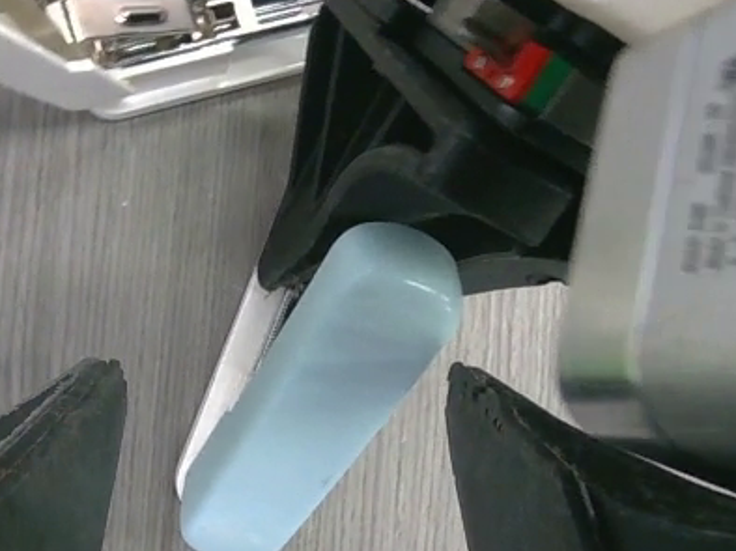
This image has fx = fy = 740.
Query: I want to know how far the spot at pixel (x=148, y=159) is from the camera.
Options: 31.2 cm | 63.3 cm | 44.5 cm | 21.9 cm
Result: 21.9 cm
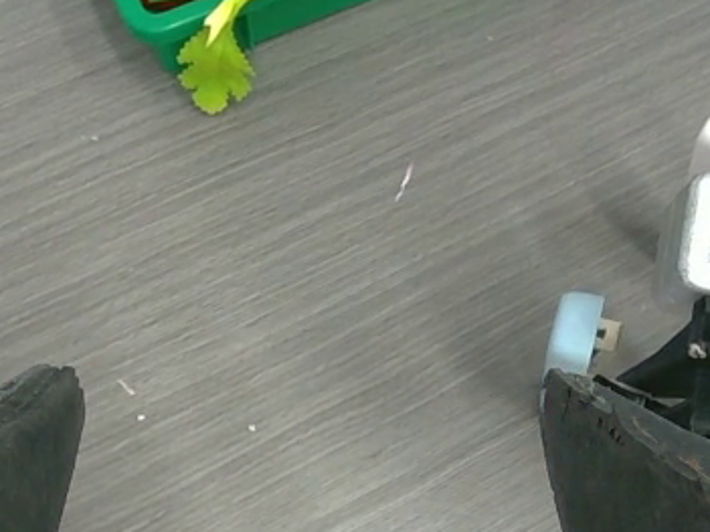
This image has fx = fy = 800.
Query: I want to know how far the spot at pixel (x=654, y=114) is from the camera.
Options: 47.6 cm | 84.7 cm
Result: 47.6 cm
